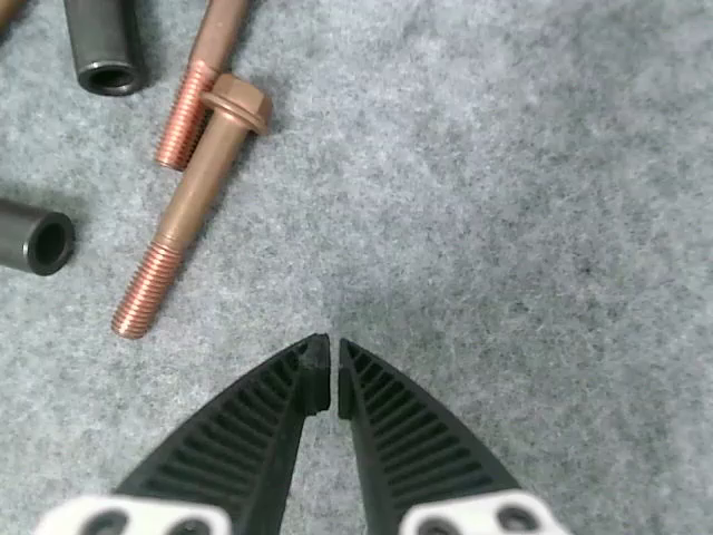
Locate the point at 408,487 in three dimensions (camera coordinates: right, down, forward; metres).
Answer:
(0.007, 0.036, 0.084)

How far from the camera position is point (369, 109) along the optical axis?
0.14 meters

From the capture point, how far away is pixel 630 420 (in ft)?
0.43

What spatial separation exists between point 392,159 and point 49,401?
11.9cm

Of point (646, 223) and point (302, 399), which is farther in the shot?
point (646, 223)

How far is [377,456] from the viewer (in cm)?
9.0

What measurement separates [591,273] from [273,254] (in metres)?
0.09

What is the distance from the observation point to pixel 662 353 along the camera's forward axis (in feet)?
0.44

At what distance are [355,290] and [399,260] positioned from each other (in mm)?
15

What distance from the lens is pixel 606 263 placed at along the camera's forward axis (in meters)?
0.14

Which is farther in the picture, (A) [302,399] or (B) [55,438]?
(B) [55,438]

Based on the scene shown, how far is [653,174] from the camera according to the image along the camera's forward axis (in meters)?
0.14

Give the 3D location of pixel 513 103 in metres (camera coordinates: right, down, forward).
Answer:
(0.041, -0.046, 0.141)

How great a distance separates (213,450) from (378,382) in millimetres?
39

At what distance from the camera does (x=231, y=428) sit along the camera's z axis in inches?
3.75

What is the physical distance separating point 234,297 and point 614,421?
0.11m

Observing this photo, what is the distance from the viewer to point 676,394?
0.434 feet

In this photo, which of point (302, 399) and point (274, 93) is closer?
point (302, 399)

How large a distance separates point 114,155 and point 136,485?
102 millimetres

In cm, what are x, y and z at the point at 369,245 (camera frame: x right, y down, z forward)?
(0.0, -0.6, 14.1)

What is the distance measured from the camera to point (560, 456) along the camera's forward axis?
5.22 inches
